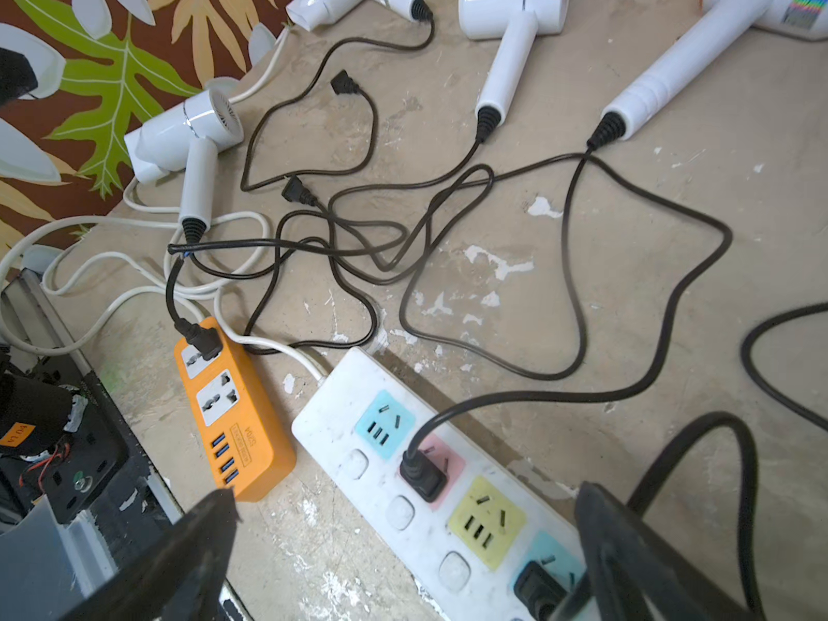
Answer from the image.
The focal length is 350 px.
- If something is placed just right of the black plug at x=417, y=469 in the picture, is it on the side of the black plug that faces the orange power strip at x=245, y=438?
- No.
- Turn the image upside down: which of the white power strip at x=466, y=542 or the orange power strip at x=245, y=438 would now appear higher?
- The white power strip.
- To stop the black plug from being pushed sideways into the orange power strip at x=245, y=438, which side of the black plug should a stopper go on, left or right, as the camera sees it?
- Left.
